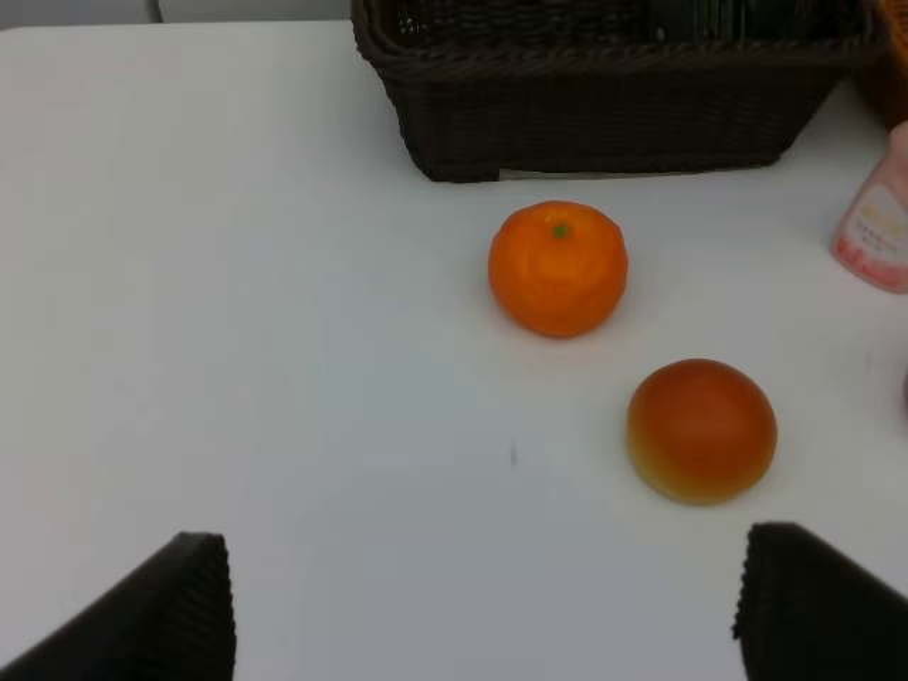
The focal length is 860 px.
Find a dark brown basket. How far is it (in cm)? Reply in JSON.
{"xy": [546, 85], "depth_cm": 44.1}
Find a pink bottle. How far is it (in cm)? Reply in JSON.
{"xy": [871, 237], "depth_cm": 44.0}
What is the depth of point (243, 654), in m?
0.338
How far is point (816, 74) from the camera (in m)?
0.443
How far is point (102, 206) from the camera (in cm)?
48.3
